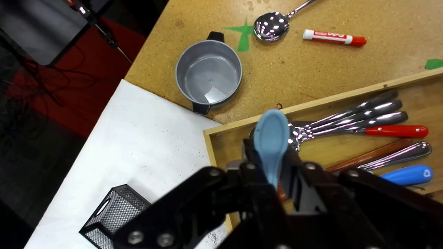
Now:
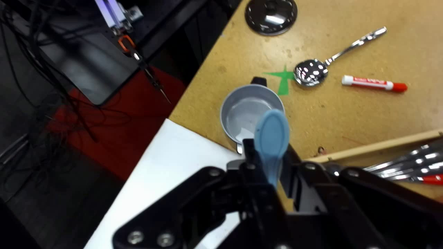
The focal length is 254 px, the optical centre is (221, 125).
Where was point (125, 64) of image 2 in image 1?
[74, 19]
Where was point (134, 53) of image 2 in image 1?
[80, 6]
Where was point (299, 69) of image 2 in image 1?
[259, 23]
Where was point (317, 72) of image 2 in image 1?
[278, 26]
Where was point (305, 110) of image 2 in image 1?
[265, 67]
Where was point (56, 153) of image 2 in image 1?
[20, 119]
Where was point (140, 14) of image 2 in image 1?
out of view
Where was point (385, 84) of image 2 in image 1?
[344, 38]
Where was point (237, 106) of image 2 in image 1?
[196, 64]
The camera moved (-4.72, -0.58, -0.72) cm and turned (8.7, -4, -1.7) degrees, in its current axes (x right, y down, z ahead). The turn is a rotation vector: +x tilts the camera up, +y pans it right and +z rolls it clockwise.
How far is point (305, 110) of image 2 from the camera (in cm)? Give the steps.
Same point in image 1: (265, 67)
Lens distortion: small
With the camera's turn undone = (265, 67) rotated by (-8.7, 4, 1.7) degrees = (283, 108)
Parallax in x = 283 - 305 = -22 px
Pixels from centre = 283 - 221 = 62 px
Depth = (focal length * move right - pixels from centre * move ahead) / parallax = (254 * (-4.72) - 62 * (-0.72)) / (-22) = (-1198.88 - (-44.64)) / (-22) = -1154.24 / (-22) = 52.5 cm
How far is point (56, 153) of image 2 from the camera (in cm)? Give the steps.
Same point in image 1: (20, 119)
Lens distortion: small
With the camera's turn undone = (20, 119) rotated by (-8.7, 4, 1.7) degrees = (46, 152)
Parallax in x = 46 - 56 = -10 px
Pixels from centre = 46 - 221 = -175 px
Depth = (focal length * move right - pixels from centre * move ahead) / parallax = (254 * (-4.72) - (-175) * (-0.72)) / (-10) = (-1198.88 - 126) / (-10) = -1324.88 / (-10) = 132.5 cm
